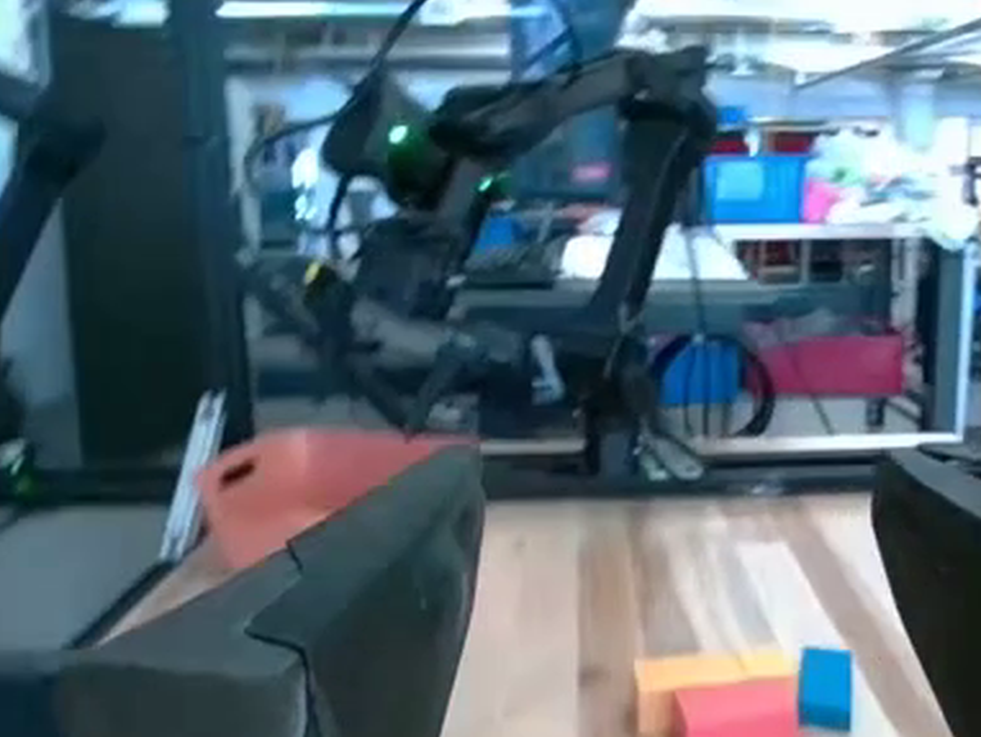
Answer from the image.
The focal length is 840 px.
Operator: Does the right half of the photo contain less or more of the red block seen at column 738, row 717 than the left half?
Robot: more
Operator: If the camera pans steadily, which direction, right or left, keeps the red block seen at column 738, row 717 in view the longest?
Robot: right
